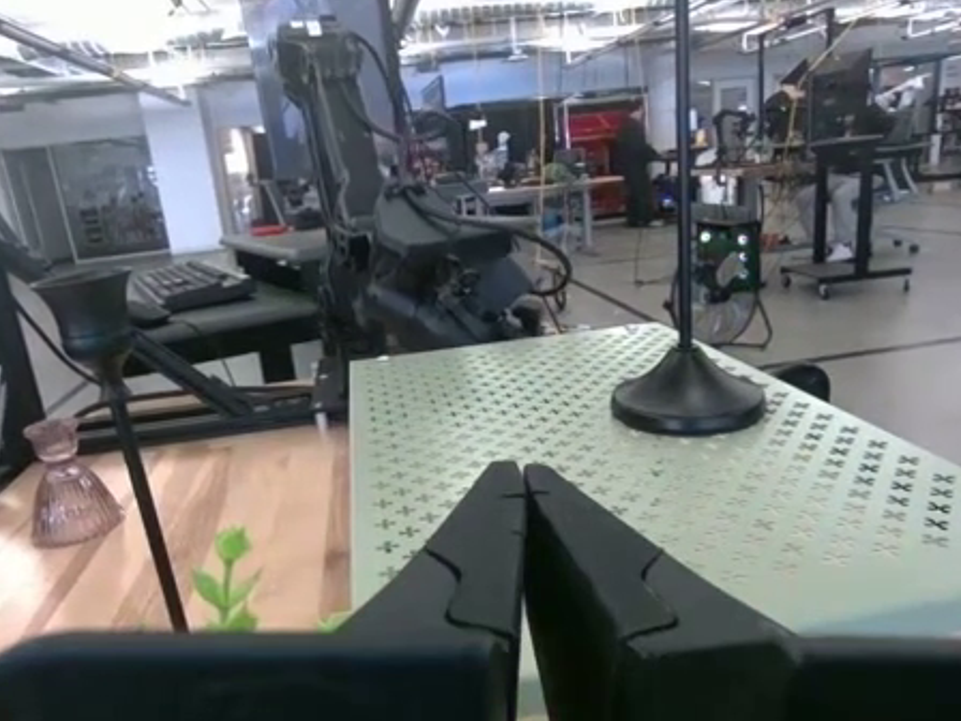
- lateral correction for the black holder at pixel (685, 400): Right.
